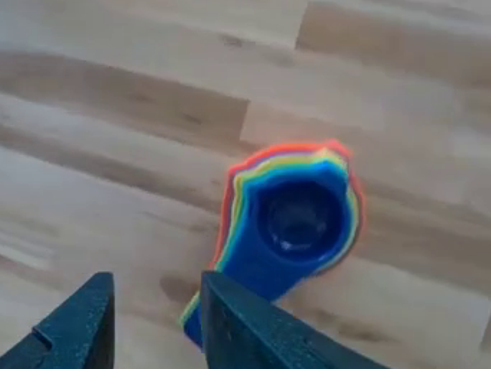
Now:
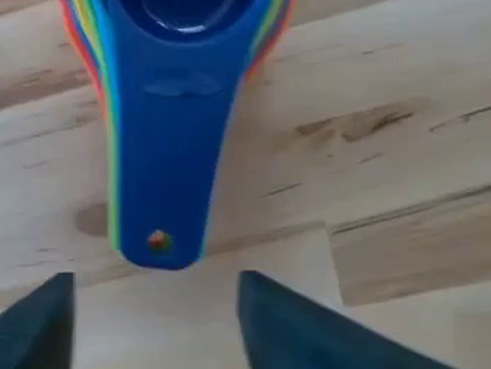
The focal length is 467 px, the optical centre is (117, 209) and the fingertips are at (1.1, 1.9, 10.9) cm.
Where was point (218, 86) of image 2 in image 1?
[283, 282]
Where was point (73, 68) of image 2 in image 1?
[211, 199]
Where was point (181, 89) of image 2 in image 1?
[262, 273]
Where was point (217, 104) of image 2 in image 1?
[280, 287]
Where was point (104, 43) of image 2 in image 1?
[237, 227]
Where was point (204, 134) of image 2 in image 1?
[262, 299]
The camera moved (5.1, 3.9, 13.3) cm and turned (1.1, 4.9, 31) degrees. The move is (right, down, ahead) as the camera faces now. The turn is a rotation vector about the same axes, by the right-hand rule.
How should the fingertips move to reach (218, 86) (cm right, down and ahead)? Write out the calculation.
Same point in image 1: (283, 282)
Lens distortion: small
With the camera's turn undone = (283, 282) rotated by (-1.1, -4.9, -31) degrees = (257, 205)
Shift in y = 205 - 86 = 119 px
Pixels from centre = 205 - 209 = -4 px
Depth = (focal length * move down - pixels from centre * move ahead) / shift = (467 * 3.9 - (-4) * 13.3) / 119 = (1821.3 - (-53.2)) / 119 = 1874.5 / 119 = 15.8 cm
Right of the camera = (x - centre x) * depth / focal length = (218 - 117) * 15.8 / 467 = 3.4 cm
Down from the camera = (y - centre y) * depth / focal length = (86 - 209) * 15.8 / 467 = -4.2 cm
Offset = (right, down, depth) - fingertips = (3.4, -4.2, 15.8) - (1.1, 1.9, 10.9) = (2.3, -6.1, 4.9) cm
Would the fingertips close on that exact spot? no
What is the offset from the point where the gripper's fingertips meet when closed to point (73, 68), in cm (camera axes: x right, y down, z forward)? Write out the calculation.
Same point in image 1: (211, 199)
Lens distortion: small
With the camera's turn undone = (211, 199) rotated by (-1.1, -4.9, -31) degrees = (156, 172)
Shift in y = 172 - 68 = 104 px
Pixels from centre = 172 - 209 = -37 px
Depth = (focal length * move down - pixels from centre * move ahead) / shift = (467 * 3.9 - (-37) * 13.3) / 104 = (1821.3 - (-492.1)) / 104 = 2313.4 / 104 = 22.2 cm
Right of the camera = (x - centre x) * depth / focal length = (73 - 117) * 22.2 / 467 = -2.1 cm
Down from the camera = (y - centre y) * depth / focal length = (68 - 209) * 22.2 / 467 = -6.7 cm
Offset = (right, down, depth) - fingertips = (-2.1, -6.7, 22.2) - (1.1, 1.9, 10.9) = (-3.2, -8.6, 11.3) cm
Would the fingertips close on that exact spot? no
